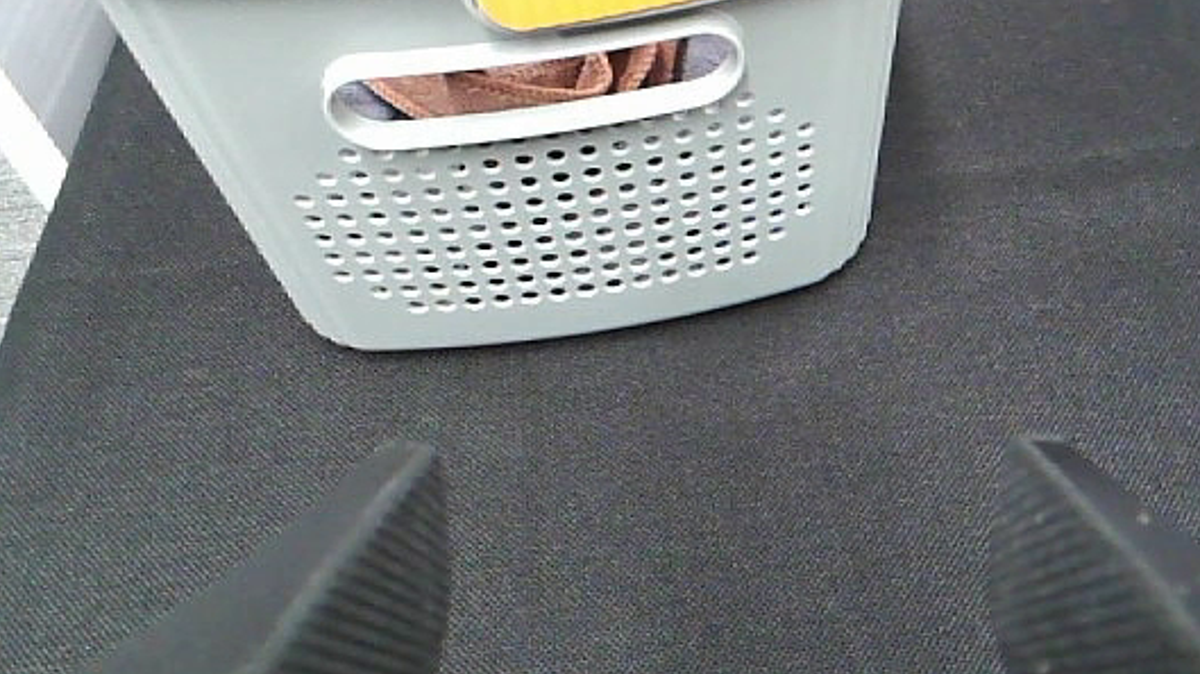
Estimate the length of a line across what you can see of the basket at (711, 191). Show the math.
Actual size: about 21.9 cm
Opposite edges: (128, 40), (892, 40)
Size in the image = 892 - 128 = 764 px
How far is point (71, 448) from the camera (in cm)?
41.3
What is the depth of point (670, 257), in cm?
40.1
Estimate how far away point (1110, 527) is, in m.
0.10
